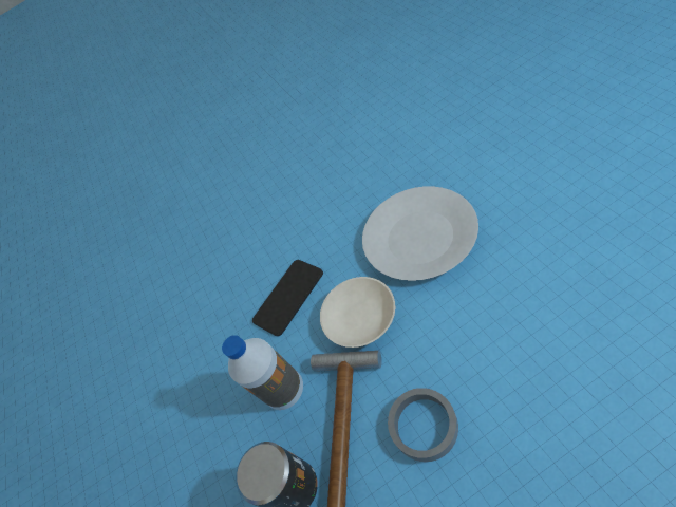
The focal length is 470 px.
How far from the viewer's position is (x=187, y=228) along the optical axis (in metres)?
1.078

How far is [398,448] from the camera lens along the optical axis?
64.8 centimetres

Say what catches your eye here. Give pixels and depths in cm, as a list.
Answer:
- plate (419, 232): 85.7 cm
- can (275, 477): 58.4 cm
- bottle (263, 372): 65.9 cm
- hammer (342, 413): 69.1 cm

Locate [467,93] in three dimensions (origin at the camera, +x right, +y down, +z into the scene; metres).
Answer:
(0.283, -0.350, 1.035)

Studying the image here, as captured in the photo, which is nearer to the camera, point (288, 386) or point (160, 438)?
point (288, 386)

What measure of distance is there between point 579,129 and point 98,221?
3.669 feet

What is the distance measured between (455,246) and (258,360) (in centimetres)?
38.4

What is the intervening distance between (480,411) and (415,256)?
284 millimetres

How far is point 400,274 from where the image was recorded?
804 millimetres

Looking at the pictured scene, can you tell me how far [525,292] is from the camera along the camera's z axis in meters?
0.734

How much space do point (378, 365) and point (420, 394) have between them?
0.081m

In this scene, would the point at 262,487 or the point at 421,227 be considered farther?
the point at 421,227

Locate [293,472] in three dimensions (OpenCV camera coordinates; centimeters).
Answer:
(-5.7, 27.7, 59.7)

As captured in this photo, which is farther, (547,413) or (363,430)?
(363,430)

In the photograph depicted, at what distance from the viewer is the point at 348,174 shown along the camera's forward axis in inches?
39.75

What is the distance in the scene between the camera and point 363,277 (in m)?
0.810

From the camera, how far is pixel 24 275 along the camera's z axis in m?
1.177

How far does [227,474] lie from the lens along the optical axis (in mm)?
720
